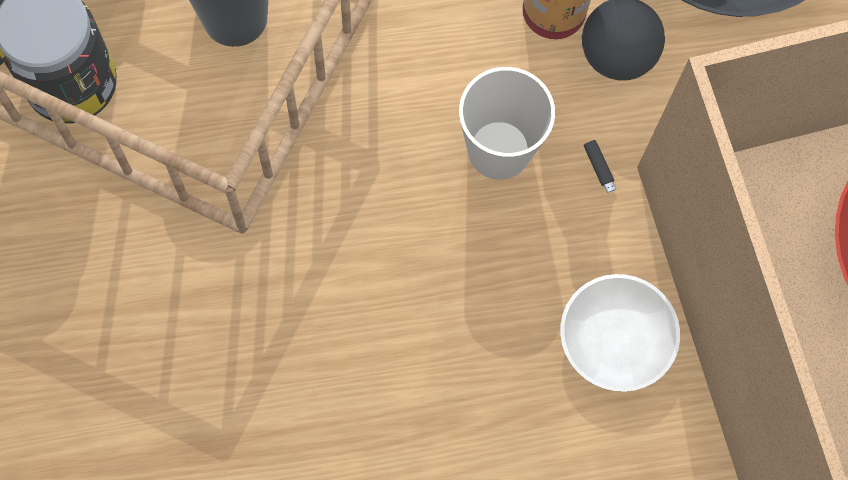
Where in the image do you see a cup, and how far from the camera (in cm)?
[505, 120], 121.6 cm

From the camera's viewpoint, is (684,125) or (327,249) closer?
(684,125)

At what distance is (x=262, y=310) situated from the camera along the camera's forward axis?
1174 millimetres

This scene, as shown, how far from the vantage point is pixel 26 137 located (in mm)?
1211

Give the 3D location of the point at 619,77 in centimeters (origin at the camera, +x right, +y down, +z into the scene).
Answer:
(15.7, -13.0, 120.3)

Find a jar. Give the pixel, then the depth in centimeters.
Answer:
[57, 52], 110.8 centimeters

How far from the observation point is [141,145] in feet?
3.591

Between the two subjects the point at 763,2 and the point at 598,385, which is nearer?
the point at 598,385

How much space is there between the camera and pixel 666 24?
125.2 centimetres

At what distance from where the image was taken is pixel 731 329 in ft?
3.487

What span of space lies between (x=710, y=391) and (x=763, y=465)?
105 mm

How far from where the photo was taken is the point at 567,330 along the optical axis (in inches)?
45.71

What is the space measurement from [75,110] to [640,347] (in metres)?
0.466

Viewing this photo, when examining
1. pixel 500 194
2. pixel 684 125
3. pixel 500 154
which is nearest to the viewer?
pixel 684 125

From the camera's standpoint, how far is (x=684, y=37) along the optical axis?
1.249 metres

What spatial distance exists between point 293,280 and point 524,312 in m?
0.184

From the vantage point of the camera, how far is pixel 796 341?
3.117 ft

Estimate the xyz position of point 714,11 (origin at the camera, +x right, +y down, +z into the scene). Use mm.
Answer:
(233, -183, 1201)

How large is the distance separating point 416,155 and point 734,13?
27.9 centimetres
